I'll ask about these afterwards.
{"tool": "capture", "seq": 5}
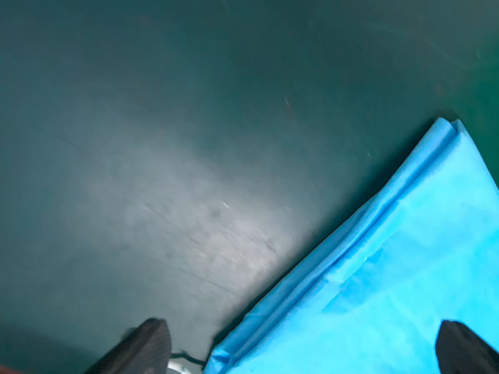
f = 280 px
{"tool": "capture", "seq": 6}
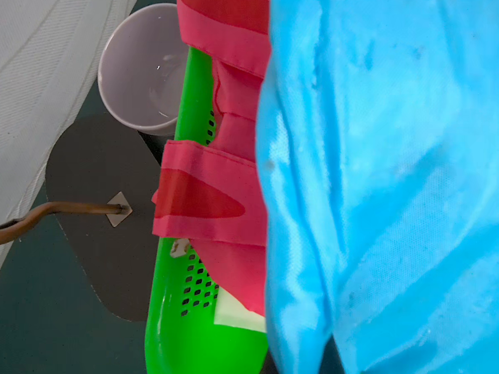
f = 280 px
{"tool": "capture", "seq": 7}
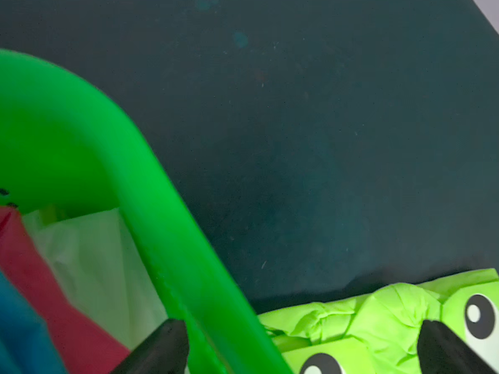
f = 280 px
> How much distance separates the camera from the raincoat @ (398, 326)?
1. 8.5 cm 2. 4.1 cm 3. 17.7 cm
3
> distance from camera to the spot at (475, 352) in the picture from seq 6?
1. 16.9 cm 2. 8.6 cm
2
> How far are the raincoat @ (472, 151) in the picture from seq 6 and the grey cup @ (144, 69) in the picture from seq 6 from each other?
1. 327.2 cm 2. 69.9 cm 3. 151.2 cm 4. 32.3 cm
4
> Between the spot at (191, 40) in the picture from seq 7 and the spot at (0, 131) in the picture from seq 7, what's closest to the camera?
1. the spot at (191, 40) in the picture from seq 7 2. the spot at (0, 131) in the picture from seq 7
2
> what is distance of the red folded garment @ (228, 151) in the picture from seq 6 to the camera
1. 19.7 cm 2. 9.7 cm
1
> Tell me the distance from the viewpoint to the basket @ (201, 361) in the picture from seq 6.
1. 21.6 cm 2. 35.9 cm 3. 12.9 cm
1
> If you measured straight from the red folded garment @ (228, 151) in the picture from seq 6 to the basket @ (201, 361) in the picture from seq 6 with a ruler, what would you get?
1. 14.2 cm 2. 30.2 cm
1
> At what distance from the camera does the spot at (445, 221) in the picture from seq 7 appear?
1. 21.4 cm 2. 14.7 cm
1
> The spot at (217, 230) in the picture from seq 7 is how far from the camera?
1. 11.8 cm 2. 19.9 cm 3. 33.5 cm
2
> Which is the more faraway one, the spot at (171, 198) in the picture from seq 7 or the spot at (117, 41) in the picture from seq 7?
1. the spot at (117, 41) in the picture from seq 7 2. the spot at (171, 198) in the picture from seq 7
1
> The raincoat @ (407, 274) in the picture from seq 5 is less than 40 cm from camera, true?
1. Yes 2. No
1
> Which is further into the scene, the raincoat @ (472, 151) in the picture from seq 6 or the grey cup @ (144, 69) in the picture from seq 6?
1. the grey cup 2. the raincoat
1
